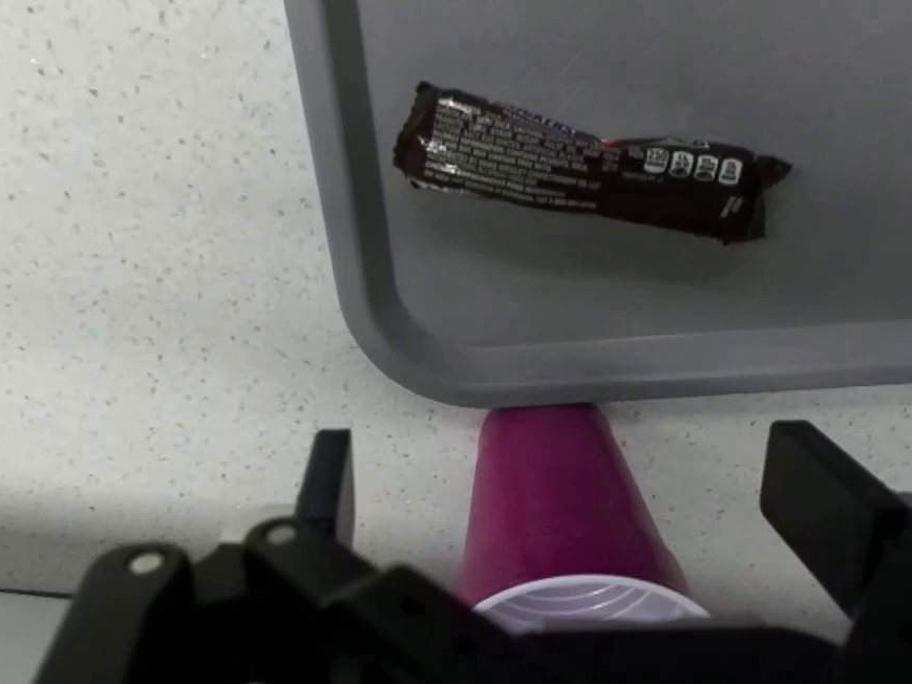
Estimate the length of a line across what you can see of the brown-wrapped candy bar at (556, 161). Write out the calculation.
Real size ≈ 12.3 cm
Edges: (401, 130), (763, 204)
Size in pixels = √((763 − 401)² + (204 − 130)²) = 369 px
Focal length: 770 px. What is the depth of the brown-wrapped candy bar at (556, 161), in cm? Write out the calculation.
Depth = focal length × real size ÷ size in pixels = 770 × 12.3 ÷ 369 = 25.7 cm
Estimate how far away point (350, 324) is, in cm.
29.4
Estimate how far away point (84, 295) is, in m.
0.311
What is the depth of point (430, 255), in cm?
29.2
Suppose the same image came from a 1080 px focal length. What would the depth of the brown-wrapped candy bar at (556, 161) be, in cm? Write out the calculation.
Depth = focal length × real size ÷ size in pixels = 1080 × 12.3 ÷ 369 = 36.0 cm
